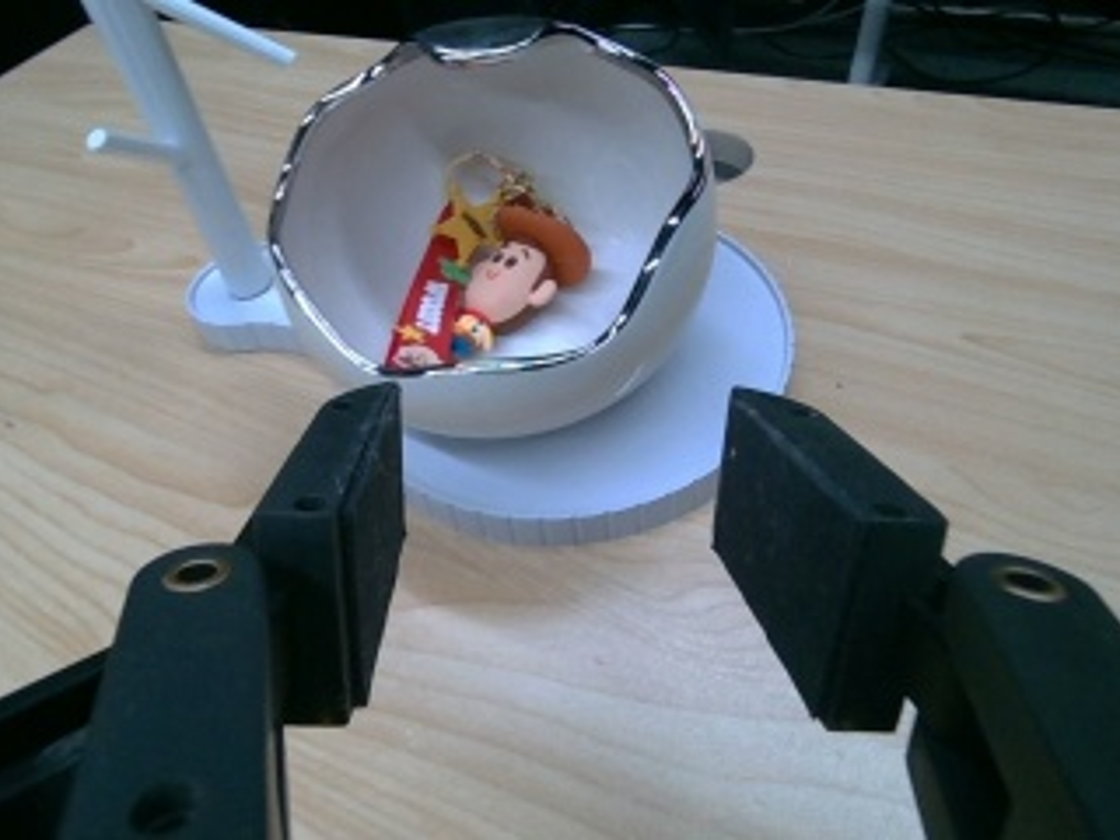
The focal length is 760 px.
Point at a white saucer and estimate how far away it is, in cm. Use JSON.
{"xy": [589, 481], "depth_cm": 24.2}
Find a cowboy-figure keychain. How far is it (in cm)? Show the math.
Pixel: (509, 253)
Edge pixels: (426, 258), (552, 300)
Size in pixels = √((552 − 426)² + (300 − 258)²) = 133 px
Physical size ≈ 4.8 cm
Depth = focal length × physical size / size in pixels = 760 × 4.8 / 133 = 27.4 cm
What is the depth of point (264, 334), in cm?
32.1
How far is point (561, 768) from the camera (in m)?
0.201
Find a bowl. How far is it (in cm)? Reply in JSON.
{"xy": [523, 92], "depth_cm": 26.7}
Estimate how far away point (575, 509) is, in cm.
23.6
